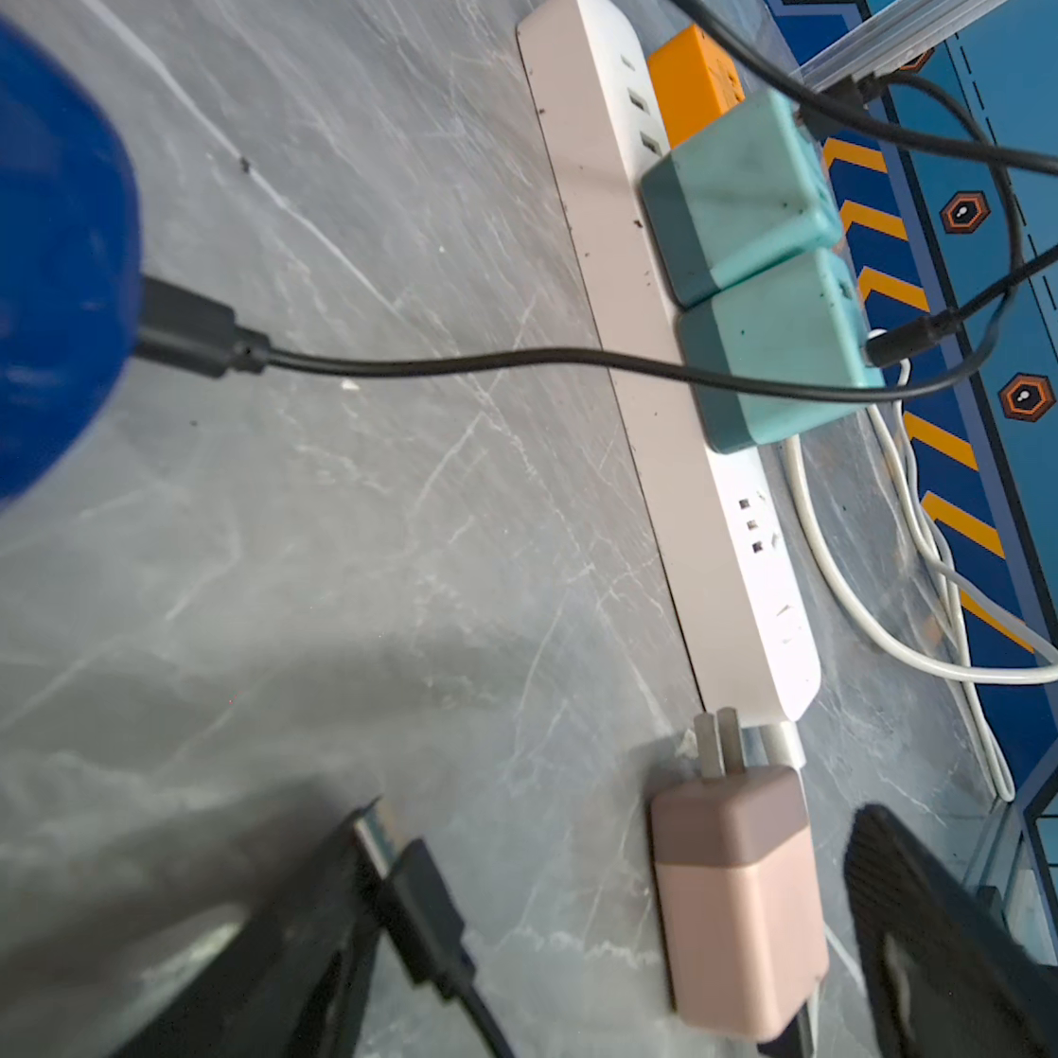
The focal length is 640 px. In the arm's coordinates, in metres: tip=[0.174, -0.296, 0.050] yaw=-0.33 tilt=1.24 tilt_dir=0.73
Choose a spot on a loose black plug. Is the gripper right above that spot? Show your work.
Loose black plug: at (424, 906)
Going straight down, the gripper lands at: (457, 843)
Offset right in the image ≈ -0.018 m
Offset up in the image ≈ -0.007 m
Image right, in the arm's axes = (cos(yaw), sin(yaw)) = (cos(-0.33), sin(-0.33)) = (0.946, -0.324)
Image up, in the arm's axes = (-sin(yaw), cos(yaw)) = (0.324, 0.946)
Move = offset right · image right + offset up · image up = -0.018 · (0.946, -0.324) + (-0.007) · (0.324, 0.946) = (-0.019, -0.001) m
New position = tip + move = (0.174, -0.296) + (-0.019, -0.001) = (0.155, -0.297) m
Length of the move = √((-0.019)² + (-0.001)²) = 0.019 m
Lined up (within 0.02 m)? 0.019 < 0.02, so yes
